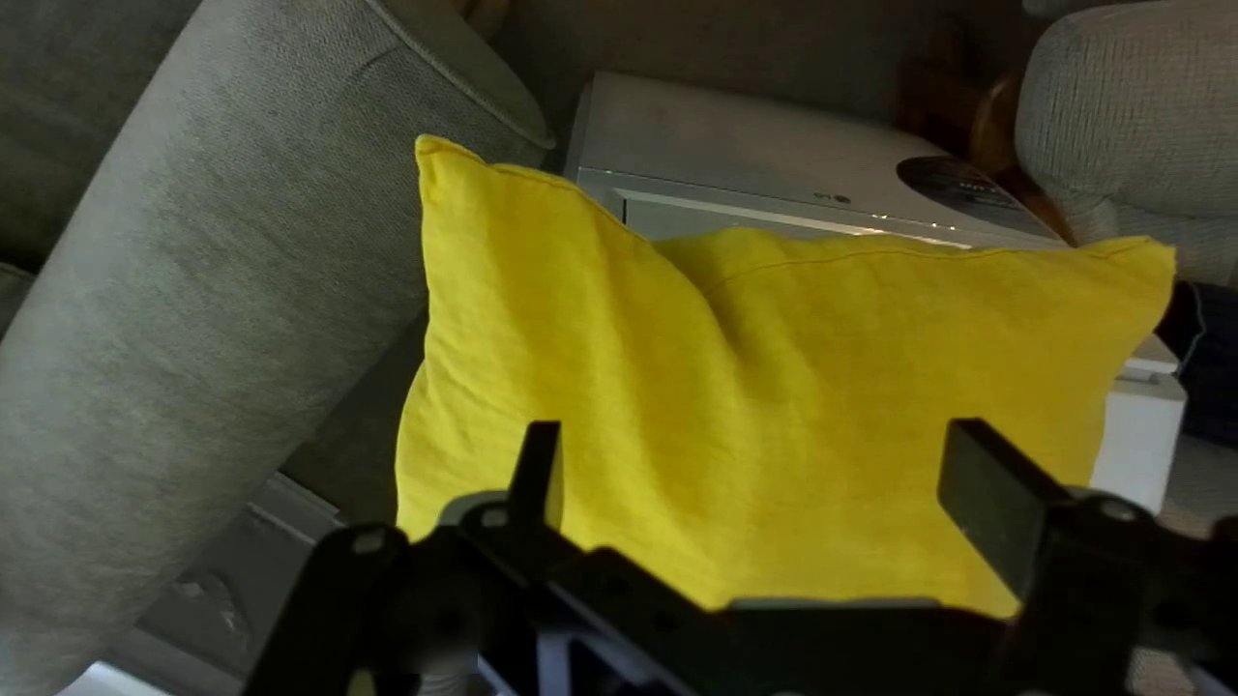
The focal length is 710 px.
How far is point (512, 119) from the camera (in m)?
0.517
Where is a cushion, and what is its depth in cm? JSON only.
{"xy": [775, 328], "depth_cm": 32.4}
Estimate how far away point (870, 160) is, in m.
0.787
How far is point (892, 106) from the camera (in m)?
1.207
